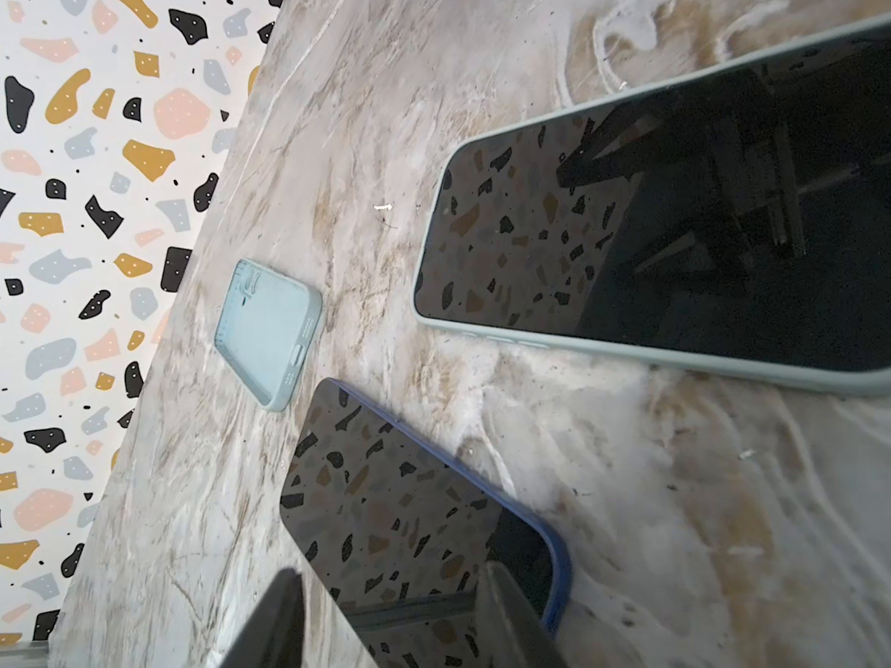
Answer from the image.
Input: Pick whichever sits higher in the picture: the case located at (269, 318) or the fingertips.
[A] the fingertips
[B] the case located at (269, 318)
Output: [B]
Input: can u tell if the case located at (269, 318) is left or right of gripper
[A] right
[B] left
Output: [B]
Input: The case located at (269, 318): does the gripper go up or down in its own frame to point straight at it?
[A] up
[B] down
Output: [B]
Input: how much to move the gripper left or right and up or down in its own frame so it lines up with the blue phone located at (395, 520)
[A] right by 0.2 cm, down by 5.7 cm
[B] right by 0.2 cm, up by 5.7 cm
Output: [A]
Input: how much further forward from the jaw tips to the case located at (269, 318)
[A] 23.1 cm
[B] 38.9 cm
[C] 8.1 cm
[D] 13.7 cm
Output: [A]
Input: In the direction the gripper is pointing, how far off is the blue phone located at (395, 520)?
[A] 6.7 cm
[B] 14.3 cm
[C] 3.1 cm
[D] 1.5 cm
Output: [A]
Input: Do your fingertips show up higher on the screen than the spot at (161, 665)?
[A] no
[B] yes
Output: [B]
